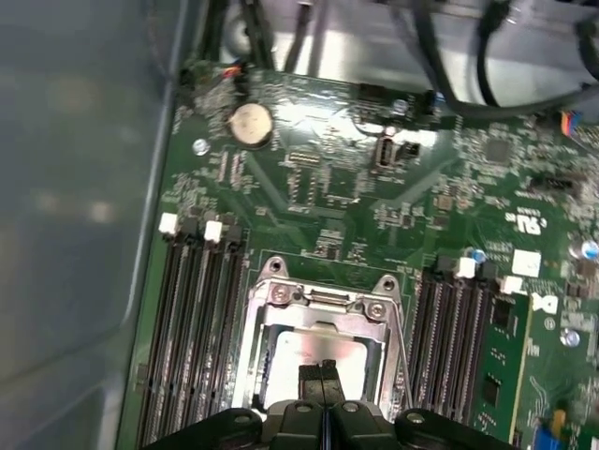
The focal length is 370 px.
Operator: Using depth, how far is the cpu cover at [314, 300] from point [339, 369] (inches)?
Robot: approx. 1.3 inches
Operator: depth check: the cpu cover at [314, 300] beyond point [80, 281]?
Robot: yep
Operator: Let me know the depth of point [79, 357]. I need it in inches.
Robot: approx. 5.5 inches
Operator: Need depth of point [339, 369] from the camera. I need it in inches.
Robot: approx. 6.8 inches
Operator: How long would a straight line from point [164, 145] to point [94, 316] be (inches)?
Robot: approx. 3.4 inches
